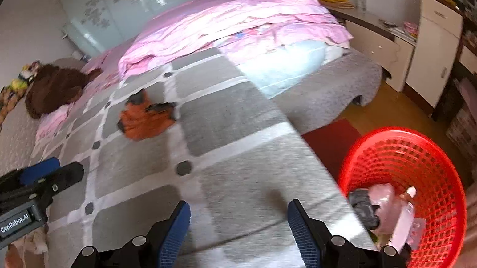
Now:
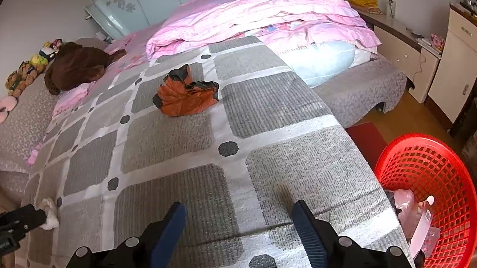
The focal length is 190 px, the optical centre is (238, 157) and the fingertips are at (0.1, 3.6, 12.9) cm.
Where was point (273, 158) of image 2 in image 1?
[225, 173]
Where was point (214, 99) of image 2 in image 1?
[171, 120]
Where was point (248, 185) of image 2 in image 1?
[202, 203]
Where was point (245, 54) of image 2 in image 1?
[204, 69]
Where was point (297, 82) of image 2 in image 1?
[252, 92]
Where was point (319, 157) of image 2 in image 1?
[271, 168]
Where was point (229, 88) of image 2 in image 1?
[186, 106]
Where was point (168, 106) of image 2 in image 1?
[130, 131]
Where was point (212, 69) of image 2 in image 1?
[173, 87]
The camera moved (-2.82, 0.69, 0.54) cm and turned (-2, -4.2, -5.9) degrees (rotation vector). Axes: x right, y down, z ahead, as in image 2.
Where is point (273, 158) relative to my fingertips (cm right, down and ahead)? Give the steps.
In image 1: (225, 173)
Lens distortion: small
Without the rotation = (225, 173) rotated by (2, 4.2, 5.9) degrees = (238, 166)
Disparity in x = 238 − 273 = -35 px
Pixels from centre = 238 − 238 = 0 px
Depth = (focal length × move right − pixels from centre × move ahead) ÷ disparity = (190 × (-2.82) − 0 × 0.54) ÷ (-35) = (-535.8 − 0) ÷ (-35) = -535.8 ÷ (-35) = 15.3 cm
Right of the camera = (x − centre x) × depth ÷ focal length = (273 − 238) × 15.3 ÷ 190 = 2.8 cm
Down from the camera = (y − centre y) × depth ÷ focal length = (158 − 157) × 15.3 ÷ 190 = 0.1 cm
From the fingertips = (right, down, depth) − fingertips = (2.8, 0.1, 15.3) − (0.1, 3.6, 12.9) = (2.7, -3.5, 2.4) cm
Between the fingers? no
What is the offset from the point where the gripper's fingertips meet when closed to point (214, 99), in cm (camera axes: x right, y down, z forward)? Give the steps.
In image 1: (171, 120)
Lens distortion: too large to triangulate
Depth by eye ≈ 18.6 cm
Right of the camera ≈ -2.5 cm
Down from the camera ≈ -5.9 cm
From the fingertips = (right, down, depth) − fingertips = (-2.5, -5.9, 18.6) − (0.1, 3.6, 12.9) = (-2.6, -9.5, 5.7) cm
Between the fingers? no
